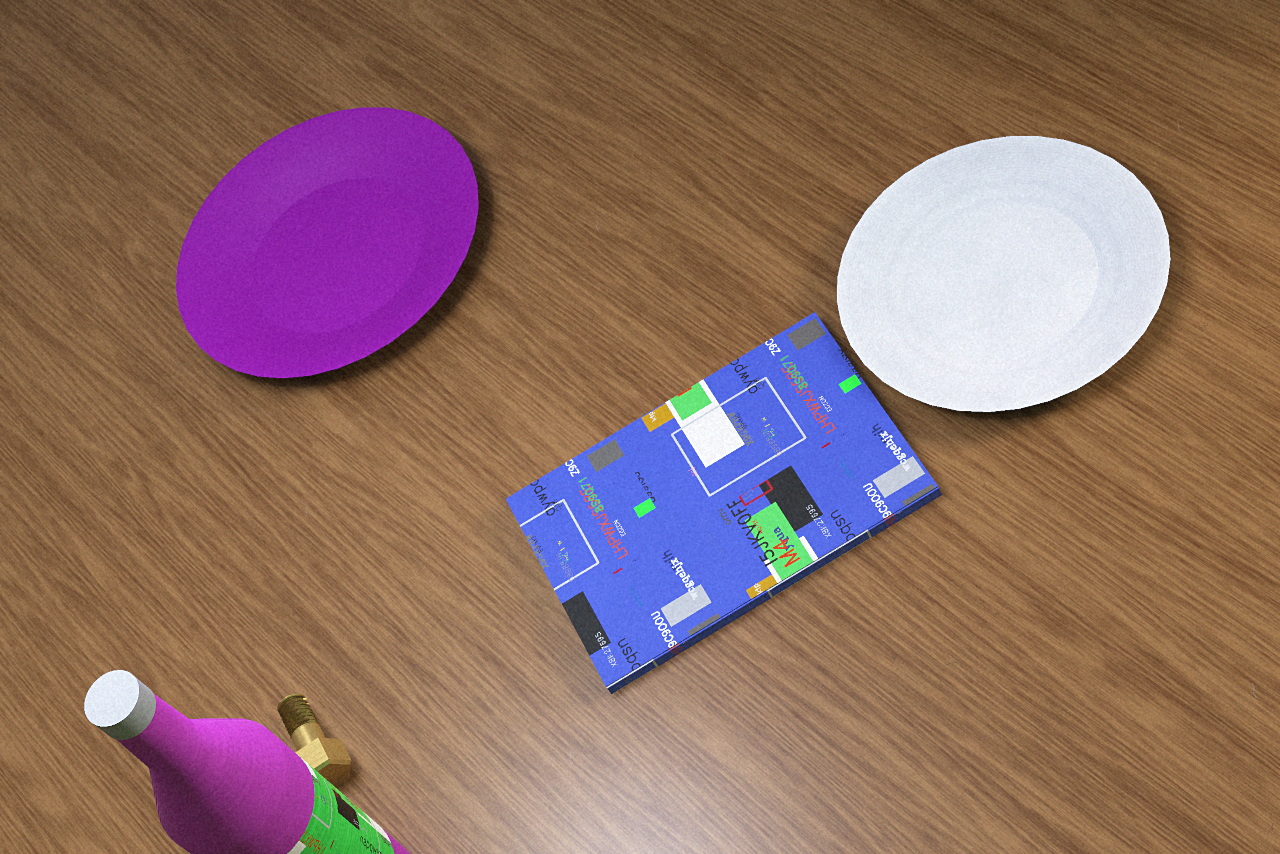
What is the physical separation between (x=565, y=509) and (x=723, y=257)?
0.704 feet

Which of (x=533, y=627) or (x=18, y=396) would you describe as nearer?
(x=533, y=627)

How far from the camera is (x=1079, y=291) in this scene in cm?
133.5

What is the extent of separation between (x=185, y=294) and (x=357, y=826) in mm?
511

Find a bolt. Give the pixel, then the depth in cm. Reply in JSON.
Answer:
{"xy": [314, 740], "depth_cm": 130.7}

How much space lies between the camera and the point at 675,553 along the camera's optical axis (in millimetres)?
1321

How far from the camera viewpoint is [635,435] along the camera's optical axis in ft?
4.515

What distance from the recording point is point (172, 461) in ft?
4.925

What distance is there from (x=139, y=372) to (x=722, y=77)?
0.481 meters

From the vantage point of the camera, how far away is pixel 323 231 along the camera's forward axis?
1.565 metres

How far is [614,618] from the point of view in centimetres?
131.0

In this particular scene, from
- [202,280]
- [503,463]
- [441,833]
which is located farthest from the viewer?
[202,280]

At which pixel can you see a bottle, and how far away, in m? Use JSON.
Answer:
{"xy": [230, 780], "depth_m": 1.090}

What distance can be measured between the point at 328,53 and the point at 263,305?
0.243 meters

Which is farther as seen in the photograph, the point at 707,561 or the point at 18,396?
the point at 18,396

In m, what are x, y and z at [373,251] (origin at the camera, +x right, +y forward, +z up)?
(-0.195, 1.540, 0.128)

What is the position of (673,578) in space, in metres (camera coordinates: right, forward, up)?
(0.021, 1.312, -0.094)

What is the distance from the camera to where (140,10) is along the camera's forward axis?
1767 millimetres

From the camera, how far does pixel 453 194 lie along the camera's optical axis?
152.8 cm
